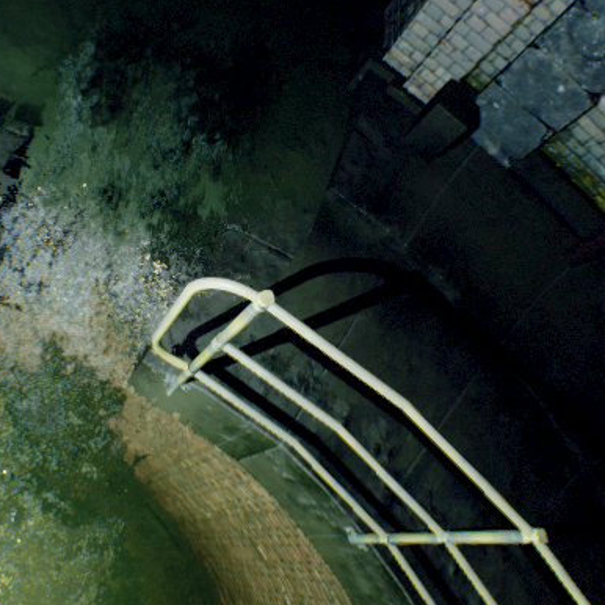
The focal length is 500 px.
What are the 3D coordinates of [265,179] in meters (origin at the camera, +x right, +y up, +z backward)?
(-0.31, 1.01, -3.98)

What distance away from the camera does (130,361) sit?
388 cm

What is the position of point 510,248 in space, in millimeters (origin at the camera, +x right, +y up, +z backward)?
(1815, 504, -4646)

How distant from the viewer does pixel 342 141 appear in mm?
4514

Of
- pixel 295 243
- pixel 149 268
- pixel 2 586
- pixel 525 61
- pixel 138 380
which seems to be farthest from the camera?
pixel 2 586

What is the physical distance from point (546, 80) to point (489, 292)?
1.73 metres

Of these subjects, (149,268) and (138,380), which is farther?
(149,268)

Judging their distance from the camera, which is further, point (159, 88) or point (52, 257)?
point (159, 88)

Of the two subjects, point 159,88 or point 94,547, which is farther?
point 94,547

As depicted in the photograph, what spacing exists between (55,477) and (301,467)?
356 inches

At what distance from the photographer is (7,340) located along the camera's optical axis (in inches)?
156

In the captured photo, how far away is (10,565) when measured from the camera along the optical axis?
10939 millimetres

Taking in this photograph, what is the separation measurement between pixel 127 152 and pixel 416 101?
2672 mm

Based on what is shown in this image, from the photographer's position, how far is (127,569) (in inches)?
450

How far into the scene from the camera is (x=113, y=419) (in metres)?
5.44

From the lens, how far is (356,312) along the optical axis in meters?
3.79

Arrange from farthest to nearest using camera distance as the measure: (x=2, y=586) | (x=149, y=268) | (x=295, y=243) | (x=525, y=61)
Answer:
1. (x=2, y=586)
2. (x=525, y=61)
3. (x=295, y=243)
4. (x=149, y=268)

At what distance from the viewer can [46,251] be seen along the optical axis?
3.22 metres

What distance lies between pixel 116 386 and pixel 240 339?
187cm

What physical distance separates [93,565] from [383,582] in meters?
10.6

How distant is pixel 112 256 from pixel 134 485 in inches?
211

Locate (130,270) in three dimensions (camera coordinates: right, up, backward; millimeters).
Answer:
(-1230, 237, -3443)

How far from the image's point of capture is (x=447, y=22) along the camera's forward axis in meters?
4.24
